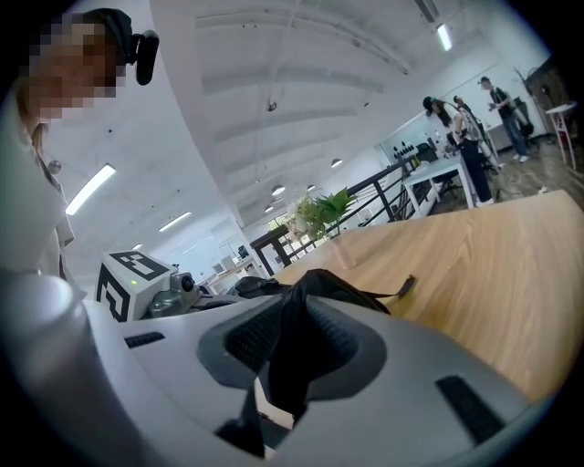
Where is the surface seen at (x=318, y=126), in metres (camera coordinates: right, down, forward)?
(0.877, -3.753, 4.242)

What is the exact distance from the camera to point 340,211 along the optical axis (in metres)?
0.44

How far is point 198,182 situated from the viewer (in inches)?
147.76

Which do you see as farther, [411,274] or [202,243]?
[202,243]

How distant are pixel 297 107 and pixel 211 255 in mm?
5583

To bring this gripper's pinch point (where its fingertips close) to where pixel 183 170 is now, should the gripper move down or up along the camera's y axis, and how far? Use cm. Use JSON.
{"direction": "up", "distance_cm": 165.8}

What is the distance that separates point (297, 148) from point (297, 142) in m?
0.31

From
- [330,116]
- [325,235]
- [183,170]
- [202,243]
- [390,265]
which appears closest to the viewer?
[390,265]

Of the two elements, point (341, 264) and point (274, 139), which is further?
point (274, 139)

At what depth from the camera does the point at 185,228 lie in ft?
14.44

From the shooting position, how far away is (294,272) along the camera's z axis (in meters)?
0.74

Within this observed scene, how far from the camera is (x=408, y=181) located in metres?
1.47

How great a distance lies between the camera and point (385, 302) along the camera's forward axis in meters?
0.25

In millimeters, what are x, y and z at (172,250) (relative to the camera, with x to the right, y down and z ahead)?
(-4518, 751, 4111)

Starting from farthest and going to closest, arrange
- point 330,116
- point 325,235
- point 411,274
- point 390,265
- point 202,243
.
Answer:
point 202,243, point 330,116, point 325,235, point 390,265, point 411,274

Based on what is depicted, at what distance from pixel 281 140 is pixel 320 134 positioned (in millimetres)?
1816

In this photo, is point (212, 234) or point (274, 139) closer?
point (274, 139)

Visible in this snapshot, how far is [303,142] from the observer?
489.0 cm

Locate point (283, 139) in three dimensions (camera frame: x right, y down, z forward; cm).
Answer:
(-34.8, -307.0, 413.5)

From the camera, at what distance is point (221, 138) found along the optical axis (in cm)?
282.1

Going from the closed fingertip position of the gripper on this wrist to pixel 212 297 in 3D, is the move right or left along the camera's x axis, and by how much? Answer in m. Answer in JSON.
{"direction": "left", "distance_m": 0.094}

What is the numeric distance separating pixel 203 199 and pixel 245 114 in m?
3.33

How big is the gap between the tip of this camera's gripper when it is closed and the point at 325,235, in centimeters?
37.8

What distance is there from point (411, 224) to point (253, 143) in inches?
174.11

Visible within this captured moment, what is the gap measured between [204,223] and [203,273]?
1840 mm

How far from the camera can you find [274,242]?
40.79 inches

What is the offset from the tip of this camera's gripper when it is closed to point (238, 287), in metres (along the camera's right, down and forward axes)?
(-0.157, 0.119, 0.270)
